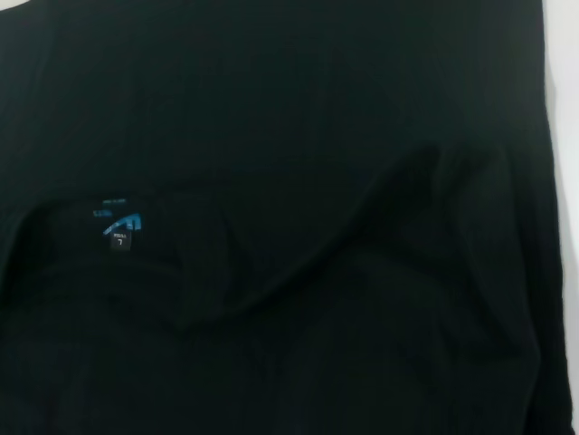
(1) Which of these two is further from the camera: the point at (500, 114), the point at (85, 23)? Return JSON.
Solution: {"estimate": "point at (85, 23)"}
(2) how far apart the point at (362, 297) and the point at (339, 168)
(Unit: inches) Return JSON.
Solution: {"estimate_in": 3.0}
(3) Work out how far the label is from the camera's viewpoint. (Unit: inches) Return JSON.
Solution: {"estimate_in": 14.7}
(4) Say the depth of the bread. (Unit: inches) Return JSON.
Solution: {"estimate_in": null}
